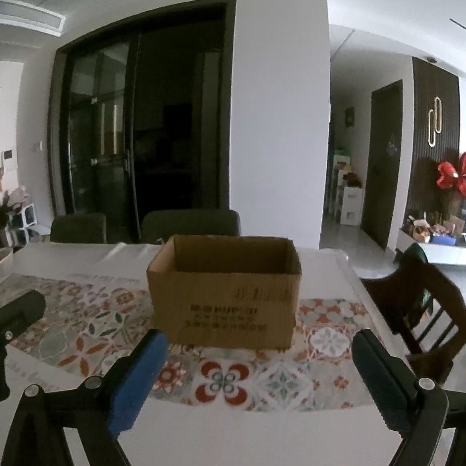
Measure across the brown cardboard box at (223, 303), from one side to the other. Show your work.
Actual span ≈ 20.5 cm
Opposite edges: (222, 347), (225, 236)
Apparent span = √((225 − 222)² + (347 − 236)²) = 111 px
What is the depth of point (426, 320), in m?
0.568
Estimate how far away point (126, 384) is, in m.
0.070
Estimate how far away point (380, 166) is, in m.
2.846
